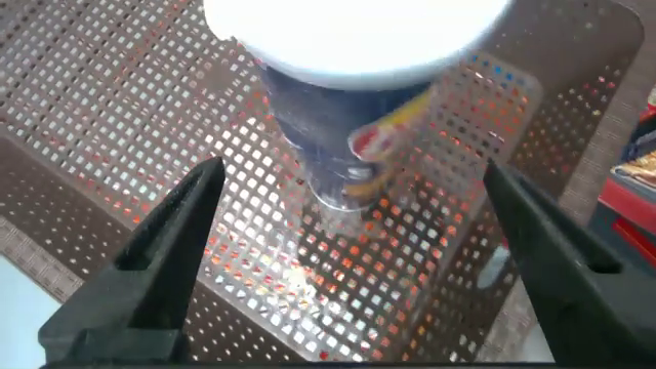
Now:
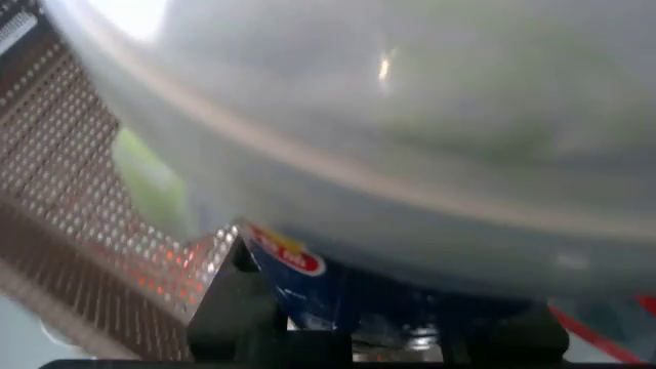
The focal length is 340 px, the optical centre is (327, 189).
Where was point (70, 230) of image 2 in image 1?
[62, 147]
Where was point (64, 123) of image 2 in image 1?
[53, 22]
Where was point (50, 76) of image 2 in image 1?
out of view
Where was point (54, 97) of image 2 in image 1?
out of view
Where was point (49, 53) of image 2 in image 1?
out of view
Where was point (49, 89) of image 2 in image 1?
out of view
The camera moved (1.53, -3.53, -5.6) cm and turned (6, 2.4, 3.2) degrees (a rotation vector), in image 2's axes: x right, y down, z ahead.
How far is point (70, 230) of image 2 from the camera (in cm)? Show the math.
In image 1: (62, 147)
Lens distortion: small
With the camera's turn undone = (62, 147) rotated by (-6, -2.4, -3.2) degrees = (39, 198)
Parallax in y = 198 - 230 = -32 px
Pixels from centre = 198 - 189 = 9 px
Depth = (focal length × move down - pixels from centre × move ahead) / parallax = (340 × (-3.53) - 9 × (-5.6)) / (-32) = (-1200.2 - (-50.4)) / (-32) = -1149.8 / (-32) = 35.9 cm
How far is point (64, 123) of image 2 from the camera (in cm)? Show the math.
In image 1: (53, 22)
Lens distortion: small
With the camera's turn undone = (53, 22) rotated by (-6, -2.4, -3.2) degrees = (33, 75)
Parallax in y = 75 - 123 = -48 px
Pixels from centre = 75 - 189 = -114 px
Depth = (focal length × move down - pixels from centre × move ahead) / parallax = (340 × (-3.53) - (-114) × (-5.6)) / (-48) = (-1200.2 - 638.4) / (-48) = -1838.6 / (-48) = 38.3 cm
